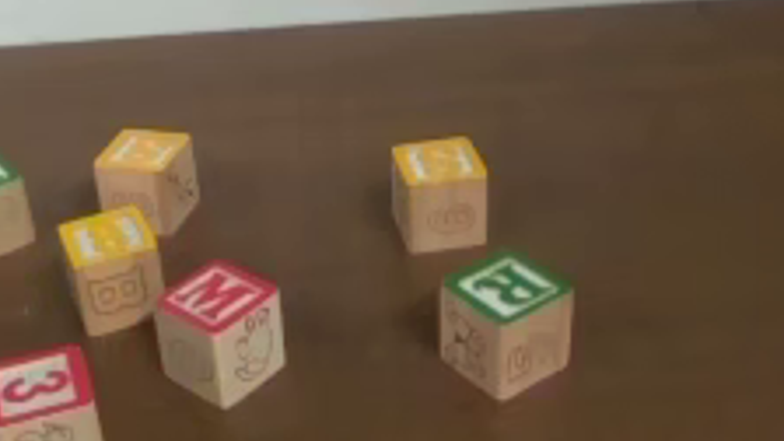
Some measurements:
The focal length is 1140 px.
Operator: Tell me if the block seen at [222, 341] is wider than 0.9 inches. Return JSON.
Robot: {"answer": true}
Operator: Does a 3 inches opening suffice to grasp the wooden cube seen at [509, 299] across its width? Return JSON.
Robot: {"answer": true}
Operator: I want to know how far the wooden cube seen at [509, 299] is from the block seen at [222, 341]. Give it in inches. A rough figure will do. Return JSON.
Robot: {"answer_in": 4}
